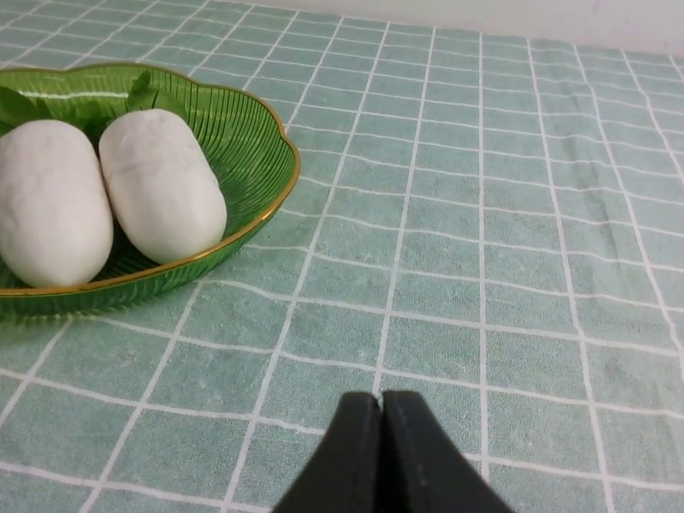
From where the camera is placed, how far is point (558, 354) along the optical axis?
33.2 cm

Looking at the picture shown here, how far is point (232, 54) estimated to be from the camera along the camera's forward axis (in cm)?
62.4

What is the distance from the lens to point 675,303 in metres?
0.37

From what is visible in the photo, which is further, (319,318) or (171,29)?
(171,29)

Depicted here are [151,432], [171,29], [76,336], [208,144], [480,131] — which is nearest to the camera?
[151,432]

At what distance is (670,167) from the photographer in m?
0.50

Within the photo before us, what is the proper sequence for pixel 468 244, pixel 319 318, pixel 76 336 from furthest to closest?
pixel 468 244
pixel 319 318
pixel 76 336

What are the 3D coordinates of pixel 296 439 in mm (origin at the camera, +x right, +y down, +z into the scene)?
(-18, 74, 282)

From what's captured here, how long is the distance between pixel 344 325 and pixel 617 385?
0.13 meters

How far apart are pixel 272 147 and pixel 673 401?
0.863 ft

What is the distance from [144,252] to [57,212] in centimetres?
4.5

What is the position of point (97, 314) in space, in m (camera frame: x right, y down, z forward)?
(-0.115, 0.027, 0.330)

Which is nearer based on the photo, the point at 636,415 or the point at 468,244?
the point at 636,415

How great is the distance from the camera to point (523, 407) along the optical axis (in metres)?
0.30

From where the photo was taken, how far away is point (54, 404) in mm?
289

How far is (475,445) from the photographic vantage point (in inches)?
11.23

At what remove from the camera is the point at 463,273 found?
381 mm

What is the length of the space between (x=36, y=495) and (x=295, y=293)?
0.15 m

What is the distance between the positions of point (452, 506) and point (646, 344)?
29.6cm

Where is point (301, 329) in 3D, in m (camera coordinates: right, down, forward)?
(-0.020, 0.035, 0.338)

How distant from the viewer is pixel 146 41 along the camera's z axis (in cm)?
63.5

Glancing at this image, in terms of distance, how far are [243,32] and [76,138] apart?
0.34 m

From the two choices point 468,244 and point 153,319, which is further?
point 468,244
